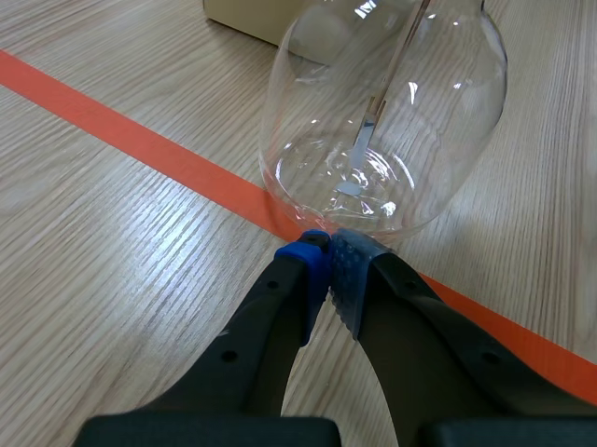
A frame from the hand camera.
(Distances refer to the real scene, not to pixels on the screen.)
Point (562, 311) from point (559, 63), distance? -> 9.3 in
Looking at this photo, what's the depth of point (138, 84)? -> 8.2 in
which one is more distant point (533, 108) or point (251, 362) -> point (533, 108)
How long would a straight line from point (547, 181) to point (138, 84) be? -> 9.8 in
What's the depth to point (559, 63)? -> 11.9 in
